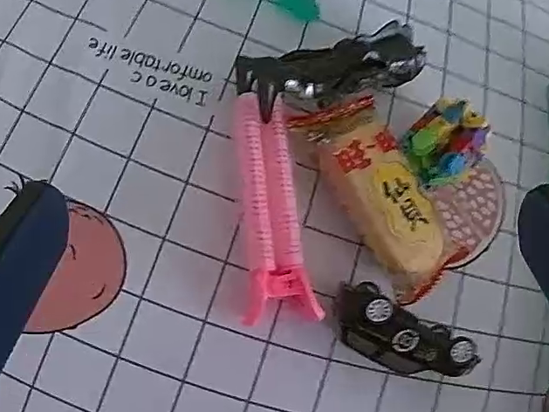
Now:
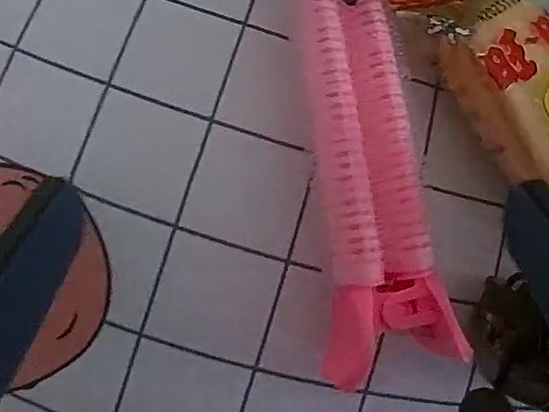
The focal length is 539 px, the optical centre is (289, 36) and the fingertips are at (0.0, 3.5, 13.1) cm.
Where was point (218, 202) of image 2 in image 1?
[189, 228]
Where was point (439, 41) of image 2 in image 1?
[315, 145]
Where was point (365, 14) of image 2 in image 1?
[273, 129]
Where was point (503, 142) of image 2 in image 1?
[347, 203]
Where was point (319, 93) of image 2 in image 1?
[245, 170]
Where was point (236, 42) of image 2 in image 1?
[202, 139]
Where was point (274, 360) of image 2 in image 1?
[215, 317]
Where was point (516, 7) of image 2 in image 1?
[365, 126]
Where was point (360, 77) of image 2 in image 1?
[268, 162]
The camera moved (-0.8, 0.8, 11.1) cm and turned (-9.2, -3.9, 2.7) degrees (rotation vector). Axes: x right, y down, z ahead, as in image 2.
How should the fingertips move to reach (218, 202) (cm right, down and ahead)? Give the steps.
In image 1: (189, 228)
Lens distortion: too large to triangulate
Depth by eye ≈ 12.8 cm
Right of the camera ≈ -1.8 cm
Down from the camera ≈ 4.1 cm
From the fingertips = (right, down, depth) - fingertips = (-1.8, 4.1, 12.8) - (0.0, 3.5, 13.1) = (-1.8, 0.6, -0.3) cm
Would the fingertips close on that exact spot? yes
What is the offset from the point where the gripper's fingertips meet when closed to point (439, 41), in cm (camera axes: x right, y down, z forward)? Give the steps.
In image 1: (315, 145)
Lens distortion: small
Without the rotation = (315, 145) rotated by (9.2, 3.9, -2.7) degrees = (354, 55)
Parallax in x = 354 - 439 = -85 px
Pixels from centre = 354 - 289 = 65 px
Depth = (focal length * move right - pixels from centre * move ahead) / parallax = (539 * (-0.8) - 65 * 11.1) / (-85) = (-431.2 - 721.5) / (-85) = -1152.7 / (-85) = 13.6 cm
Right of the camera = (x - centre x) * depth / focal length = (439 - 289) * 13.6 / 539 = 3.8 cm
Down from the camera = (y - centre y) * depth / focal length = (41 - 36) * 13.6 / 539 = 0.1 cm
From the fingertips = (right, down, depth) - fingertips = (3.8, 0.1, 13.6) - (0.0, 3.5, 13.1) = (3.8, -3.4, 0.5) cm
Would the fingertips close on that exact spot? no
